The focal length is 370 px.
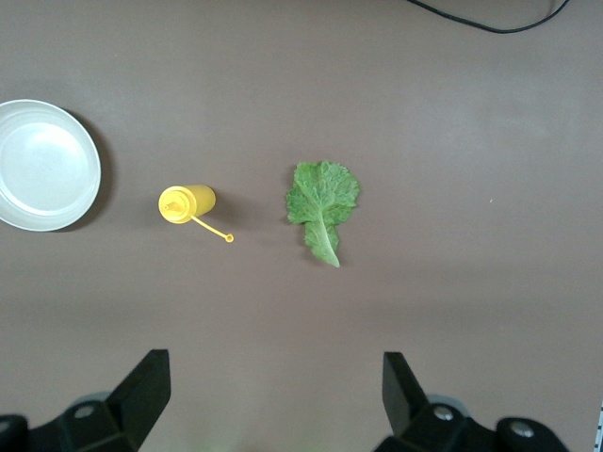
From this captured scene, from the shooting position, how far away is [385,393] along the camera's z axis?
0.472 feet

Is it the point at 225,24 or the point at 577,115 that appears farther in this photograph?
the point at 577,115

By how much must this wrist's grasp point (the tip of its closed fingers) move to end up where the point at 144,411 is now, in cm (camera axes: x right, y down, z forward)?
(-4.5, 0.5, -3.7)

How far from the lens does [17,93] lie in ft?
1.834

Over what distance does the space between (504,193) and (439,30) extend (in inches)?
11.40

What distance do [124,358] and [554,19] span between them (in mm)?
913

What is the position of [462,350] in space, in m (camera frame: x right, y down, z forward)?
(0.289, 0.225, 0.661)

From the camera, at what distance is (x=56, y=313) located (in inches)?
24.19

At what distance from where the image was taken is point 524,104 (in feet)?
1.968

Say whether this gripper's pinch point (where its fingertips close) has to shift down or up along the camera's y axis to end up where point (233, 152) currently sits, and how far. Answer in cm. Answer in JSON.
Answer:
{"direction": "up", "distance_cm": 18.2}

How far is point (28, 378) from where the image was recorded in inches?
24.76

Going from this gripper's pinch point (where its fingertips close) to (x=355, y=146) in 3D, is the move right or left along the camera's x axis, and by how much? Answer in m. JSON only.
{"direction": "right", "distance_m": 0.095}

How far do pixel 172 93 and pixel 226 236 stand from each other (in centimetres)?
26.8

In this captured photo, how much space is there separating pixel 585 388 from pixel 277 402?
583 millimetres

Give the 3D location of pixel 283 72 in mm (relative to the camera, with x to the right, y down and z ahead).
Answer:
(-33, -246, 574)

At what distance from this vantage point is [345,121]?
59.1 centimetres

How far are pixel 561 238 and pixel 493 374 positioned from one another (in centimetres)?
27.5

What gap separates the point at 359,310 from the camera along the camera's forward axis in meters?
0.640

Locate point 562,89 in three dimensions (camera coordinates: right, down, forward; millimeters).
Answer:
(430, -229, 599)

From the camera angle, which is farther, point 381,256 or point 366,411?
point 366,411

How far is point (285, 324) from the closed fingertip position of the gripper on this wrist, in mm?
487

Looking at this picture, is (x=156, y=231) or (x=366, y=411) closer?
(x=156, y=231)

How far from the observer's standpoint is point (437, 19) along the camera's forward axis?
22.55 inches

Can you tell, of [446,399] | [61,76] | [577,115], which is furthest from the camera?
[446,399]

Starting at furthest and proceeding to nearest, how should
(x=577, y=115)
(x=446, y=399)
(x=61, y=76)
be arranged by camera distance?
(x=446, y=399) → (x=577, y=115) → (x=61, y=76)

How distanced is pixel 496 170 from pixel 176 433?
28.84 inches

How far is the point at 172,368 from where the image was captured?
64.0 cm
